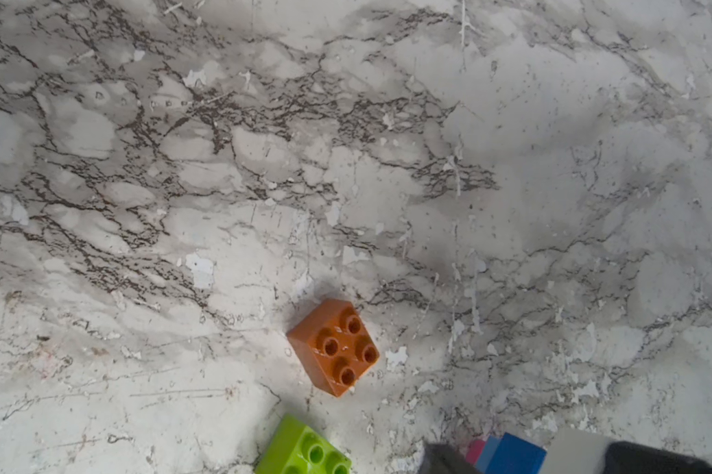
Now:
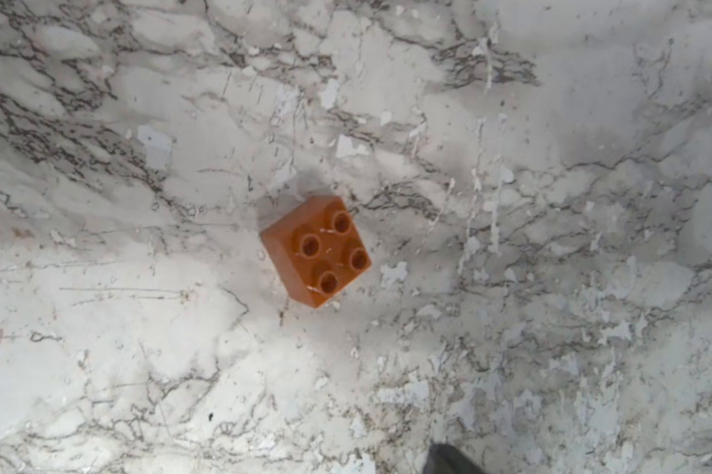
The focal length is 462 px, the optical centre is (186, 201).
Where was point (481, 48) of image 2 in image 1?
[450, 164]
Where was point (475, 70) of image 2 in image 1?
[446, 182]
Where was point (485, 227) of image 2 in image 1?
[468, 311]
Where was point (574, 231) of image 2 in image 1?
[540, 307]
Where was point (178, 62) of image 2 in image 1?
[215, 200]
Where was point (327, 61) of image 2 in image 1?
[330, 187]
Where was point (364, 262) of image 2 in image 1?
[374, 356]
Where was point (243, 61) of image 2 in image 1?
[264, 194]
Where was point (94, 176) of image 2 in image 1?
[153, 299]
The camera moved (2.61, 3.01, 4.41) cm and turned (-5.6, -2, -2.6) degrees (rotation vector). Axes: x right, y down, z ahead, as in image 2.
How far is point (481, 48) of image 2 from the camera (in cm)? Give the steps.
Match in image 1: (450, 164)
Lens distortion: small, but non-square pixels can throw off triangulation
Estimated depth ≈ 22.6 cm
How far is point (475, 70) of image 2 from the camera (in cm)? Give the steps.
Match in image 1: (446, 182)
Lens distortion: small, but non-square pixels can throw off triangulation
Estimated depth ≈ 22.5 cm
